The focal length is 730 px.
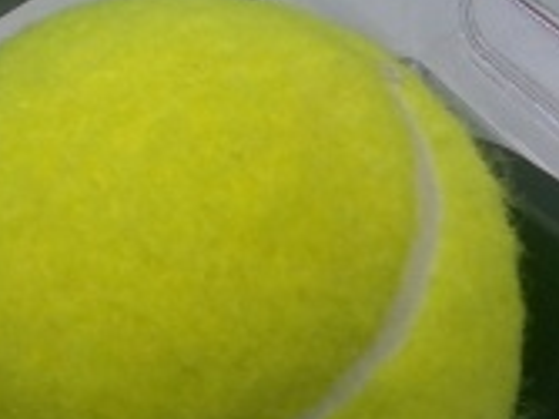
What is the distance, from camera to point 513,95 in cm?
27.3

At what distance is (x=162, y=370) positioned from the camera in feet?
0.156

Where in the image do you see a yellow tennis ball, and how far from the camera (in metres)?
[189, 296], 0.048 metres

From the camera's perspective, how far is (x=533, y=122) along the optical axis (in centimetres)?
27.1

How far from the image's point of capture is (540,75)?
0.272 metres
